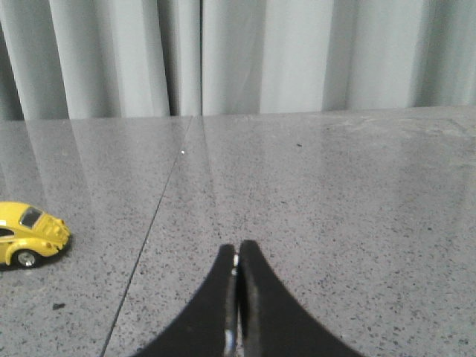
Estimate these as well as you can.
Input: am i left of the toy car
Output: nope
Input: By how much should the gripper move forward to bring its tips level with the toy car?
Output: Depth-wise, along the approach, the toy car lies in front of the fingers by 14.1 centimeters.
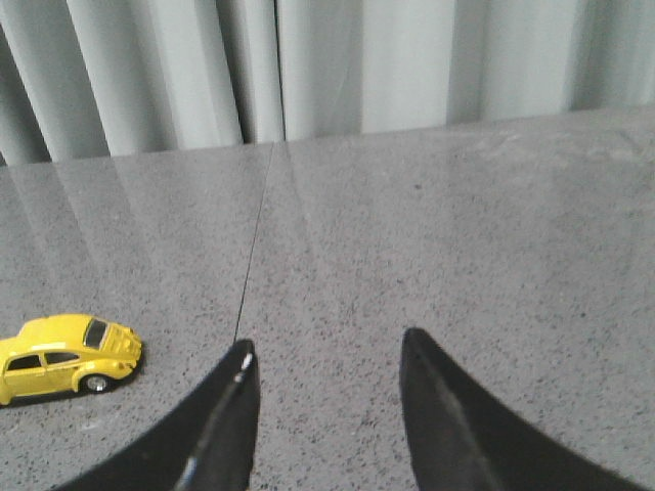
Input: am i left of the toy car
Output: nope
Input: By how much should the gripper move forward to bring its tips level with the toy car?
Output: Depth-wise, along the approach, the toy car lies in front of the fingers by 16.6 centimeters.
